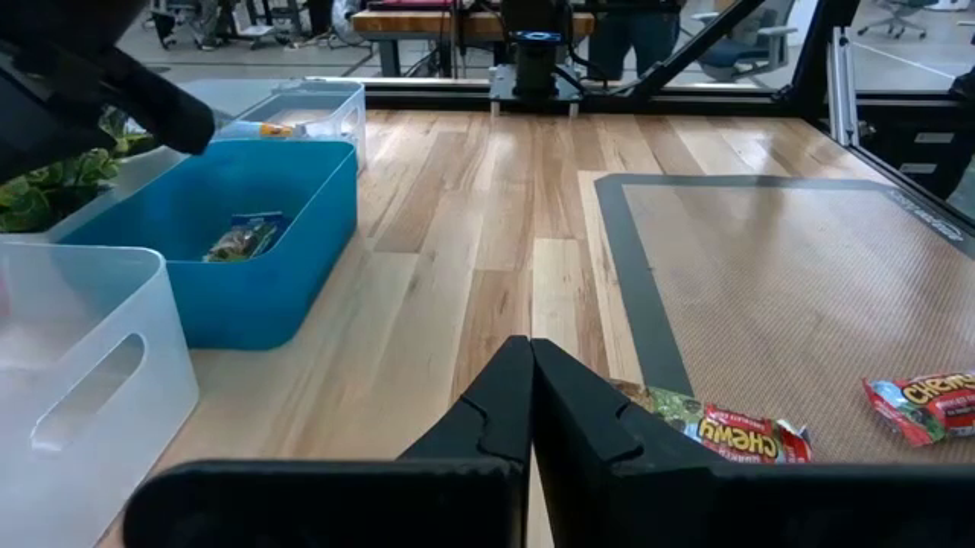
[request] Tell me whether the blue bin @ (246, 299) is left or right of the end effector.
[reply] Left.
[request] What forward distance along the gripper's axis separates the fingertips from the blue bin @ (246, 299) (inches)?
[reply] 6.3 inches.
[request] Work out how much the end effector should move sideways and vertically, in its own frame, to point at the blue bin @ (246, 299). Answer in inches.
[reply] Left: 5.9 inches; down: 2.0 inches.
